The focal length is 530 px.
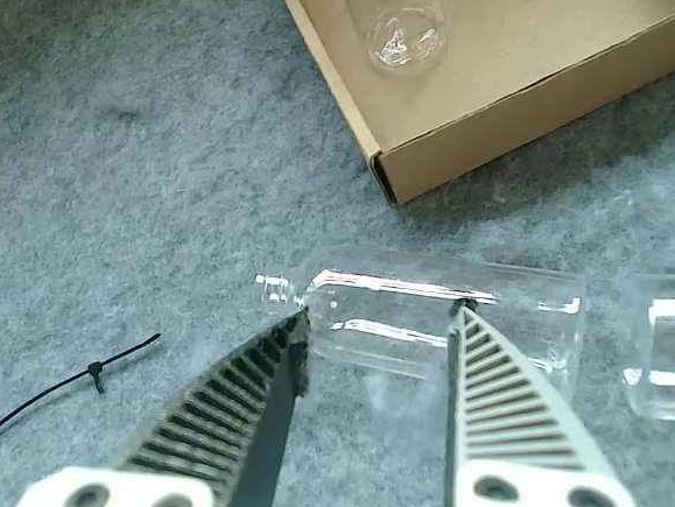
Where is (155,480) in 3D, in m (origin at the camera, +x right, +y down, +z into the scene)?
(-0.027, 0.033, 0.077)

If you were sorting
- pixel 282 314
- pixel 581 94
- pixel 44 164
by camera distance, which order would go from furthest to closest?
pixel 44 164, pixel 282 314, pixel 581 94

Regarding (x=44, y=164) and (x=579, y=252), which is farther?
(x=44, y=164)

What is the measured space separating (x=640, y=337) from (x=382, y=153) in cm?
10.5

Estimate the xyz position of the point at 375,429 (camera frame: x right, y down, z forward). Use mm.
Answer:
(14, 64, 193)

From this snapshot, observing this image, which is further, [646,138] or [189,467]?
[646,138]

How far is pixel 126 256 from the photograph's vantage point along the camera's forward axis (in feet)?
0.823

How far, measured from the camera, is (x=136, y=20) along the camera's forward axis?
0.306 m

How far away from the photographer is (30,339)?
0.826ft

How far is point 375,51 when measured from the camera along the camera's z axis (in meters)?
0.245

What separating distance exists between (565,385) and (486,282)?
0.142ft

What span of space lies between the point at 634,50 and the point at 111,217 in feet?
0.767

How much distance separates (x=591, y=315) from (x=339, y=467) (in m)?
0.104

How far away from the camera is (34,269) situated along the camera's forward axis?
26.6 cm

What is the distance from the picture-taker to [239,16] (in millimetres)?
281

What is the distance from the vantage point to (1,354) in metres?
0.254

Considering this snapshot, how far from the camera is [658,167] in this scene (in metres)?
0.194

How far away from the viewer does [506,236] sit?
20.1cm

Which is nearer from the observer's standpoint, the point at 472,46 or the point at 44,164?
the point at 472,46

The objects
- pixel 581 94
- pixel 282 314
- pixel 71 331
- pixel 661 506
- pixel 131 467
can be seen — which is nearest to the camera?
pixel 131 467

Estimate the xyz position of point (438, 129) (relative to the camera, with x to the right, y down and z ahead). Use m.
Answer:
(0.034, -0.041, 0.175)

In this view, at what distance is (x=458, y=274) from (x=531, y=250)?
0.028 m

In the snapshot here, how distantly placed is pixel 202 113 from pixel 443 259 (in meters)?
0.146
